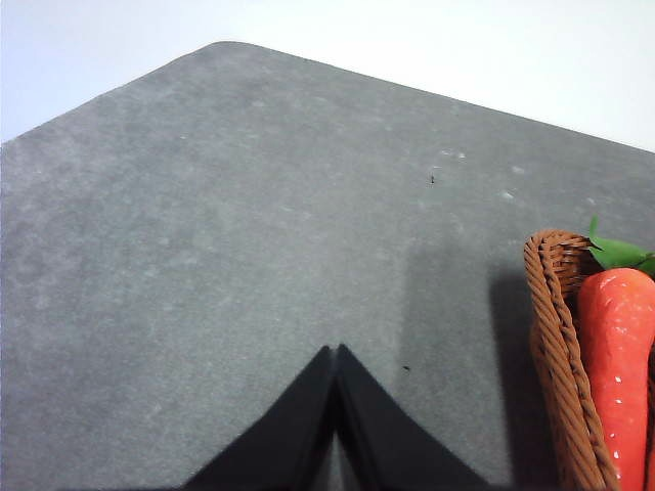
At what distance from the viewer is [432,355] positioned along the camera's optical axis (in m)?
0.290

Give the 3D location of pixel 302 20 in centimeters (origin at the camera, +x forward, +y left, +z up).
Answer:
(70.9, 5.8, 34.0)

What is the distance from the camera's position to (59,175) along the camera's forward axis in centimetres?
36.3

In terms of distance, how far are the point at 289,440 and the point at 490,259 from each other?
337 mm

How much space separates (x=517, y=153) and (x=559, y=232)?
0.311 meters

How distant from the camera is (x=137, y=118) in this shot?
46.4 centimetres

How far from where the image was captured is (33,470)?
7.62 inches

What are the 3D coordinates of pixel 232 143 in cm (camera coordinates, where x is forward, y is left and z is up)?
(46.0, 10.6, 10.0)

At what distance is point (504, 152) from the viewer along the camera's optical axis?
581mm

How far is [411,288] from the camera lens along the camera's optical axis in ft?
1.108

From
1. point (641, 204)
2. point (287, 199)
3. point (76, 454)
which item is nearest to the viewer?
point (76, 454)

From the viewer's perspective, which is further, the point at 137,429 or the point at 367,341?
the point at 367,341

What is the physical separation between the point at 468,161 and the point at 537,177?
0.270 feet

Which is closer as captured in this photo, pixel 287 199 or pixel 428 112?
pixel 287 199

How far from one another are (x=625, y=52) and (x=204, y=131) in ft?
1.896

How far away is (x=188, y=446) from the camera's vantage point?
0.707 ft

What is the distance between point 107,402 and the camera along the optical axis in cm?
22.5

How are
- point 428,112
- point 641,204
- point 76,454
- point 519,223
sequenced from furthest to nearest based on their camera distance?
point 428,112 → point 641,204 → point 519,223 → point 76,454

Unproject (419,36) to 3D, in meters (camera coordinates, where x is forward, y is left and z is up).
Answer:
(0.686, -0.115, 0.307)

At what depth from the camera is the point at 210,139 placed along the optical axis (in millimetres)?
457

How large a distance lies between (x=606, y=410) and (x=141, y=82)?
54.6 centimetres

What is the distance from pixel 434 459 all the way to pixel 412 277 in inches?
10.88

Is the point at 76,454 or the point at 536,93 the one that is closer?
the point at 76,454
